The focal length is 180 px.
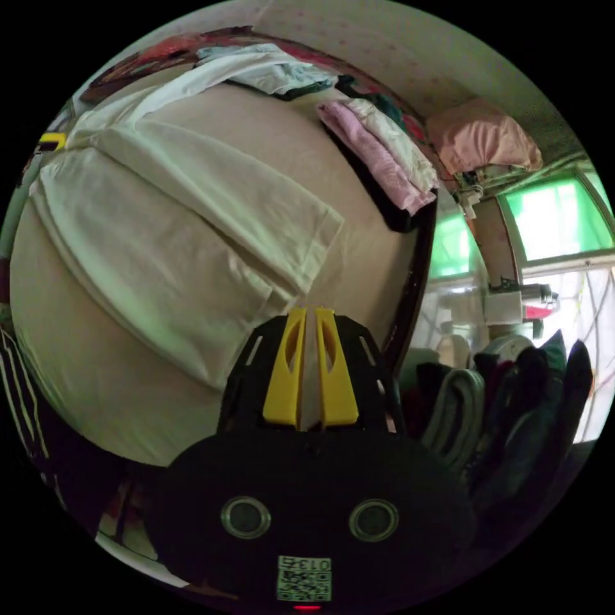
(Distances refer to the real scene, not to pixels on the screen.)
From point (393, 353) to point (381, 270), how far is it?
0.131m

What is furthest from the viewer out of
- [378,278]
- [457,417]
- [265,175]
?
[378,278]

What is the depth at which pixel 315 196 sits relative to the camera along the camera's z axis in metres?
0.223

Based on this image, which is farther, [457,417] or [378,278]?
[378,278]

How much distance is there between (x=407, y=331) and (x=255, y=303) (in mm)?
206

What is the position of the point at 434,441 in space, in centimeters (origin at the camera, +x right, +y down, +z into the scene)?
(13.8, 14.0, 13.9)

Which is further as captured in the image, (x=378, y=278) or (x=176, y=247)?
(x=378, y=278)

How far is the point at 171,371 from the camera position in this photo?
147 millimetres

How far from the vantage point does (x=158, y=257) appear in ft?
0.463

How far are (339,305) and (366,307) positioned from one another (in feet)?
0.157

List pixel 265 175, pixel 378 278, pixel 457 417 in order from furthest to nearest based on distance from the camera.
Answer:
pixel 378 278 > pixel 265 175 > pixel 457 417

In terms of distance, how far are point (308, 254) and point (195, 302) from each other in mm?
139

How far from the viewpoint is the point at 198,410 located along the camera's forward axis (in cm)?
15.5

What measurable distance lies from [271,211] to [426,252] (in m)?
0.270

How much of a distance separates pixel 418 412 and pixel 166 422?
283mm

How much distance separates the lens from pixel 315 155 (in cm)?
22.7

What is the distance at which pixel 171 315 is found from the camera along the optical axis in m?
0.147

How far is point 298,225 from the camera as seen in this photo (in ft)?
0.682

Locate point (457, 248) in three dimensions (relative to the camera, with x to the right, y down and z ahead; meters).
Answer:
(0.364, -0.163, 0.337)

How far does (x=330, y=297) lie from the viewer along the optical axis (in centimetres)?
22.8

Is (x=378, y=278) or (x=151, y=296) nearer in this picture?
(x=151, y=296)

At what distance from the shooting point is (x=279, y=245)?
197 mm

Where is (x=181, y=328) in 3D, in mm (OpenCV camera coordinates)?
(-126, 14, 150)
